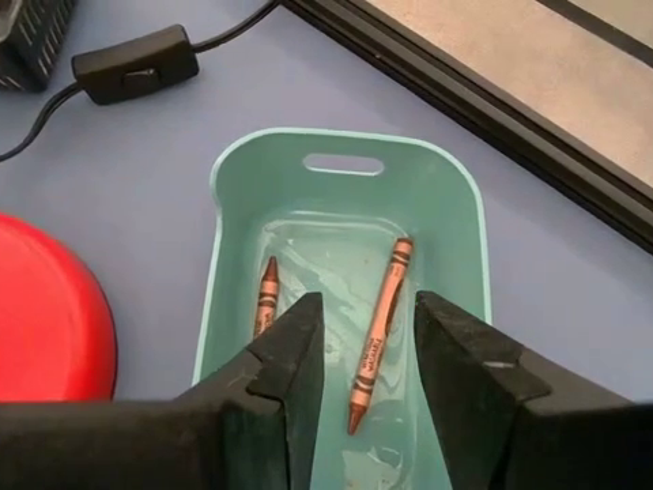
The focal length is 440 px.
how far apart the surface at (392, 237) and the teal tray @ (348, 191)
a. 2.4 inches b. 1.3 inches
b
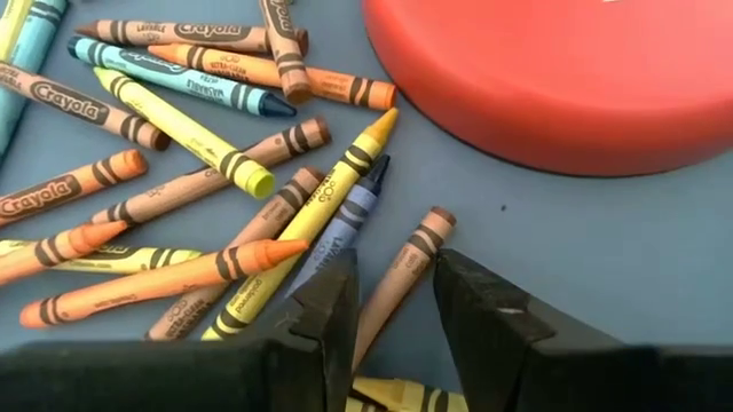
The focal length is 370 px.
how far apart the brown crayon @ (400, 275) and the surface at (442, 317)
0.7 inches
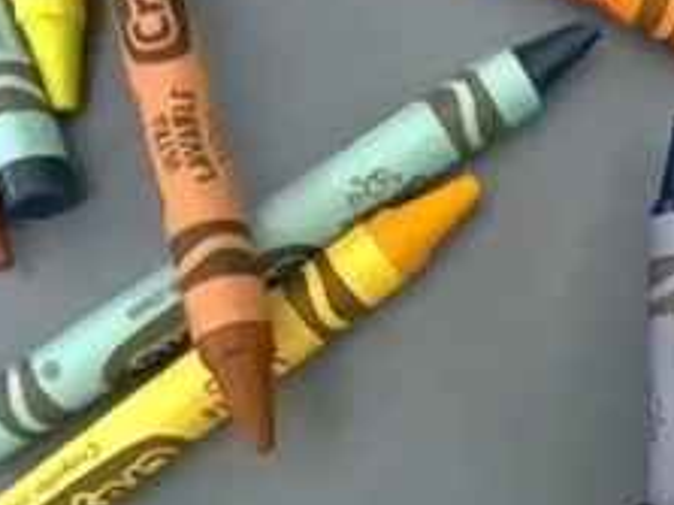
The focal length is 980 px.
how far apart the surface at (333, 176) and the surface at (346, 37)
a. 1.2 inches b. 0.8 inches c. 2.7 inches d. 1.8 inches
b
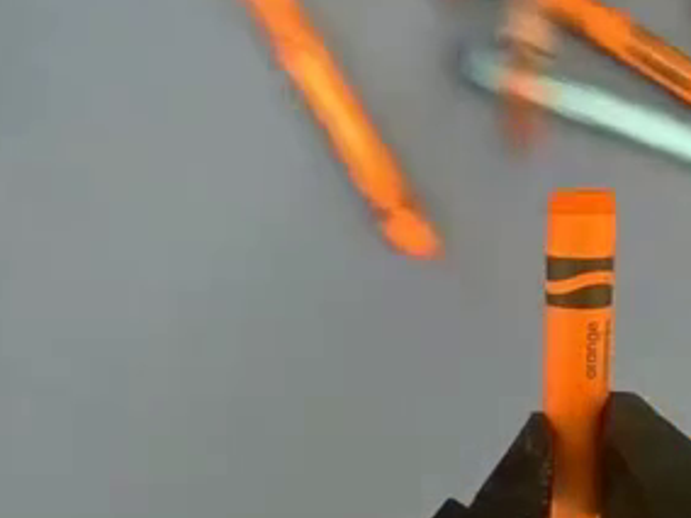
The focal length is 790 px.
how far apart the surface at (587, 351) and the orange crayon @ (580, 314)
0.2 inches
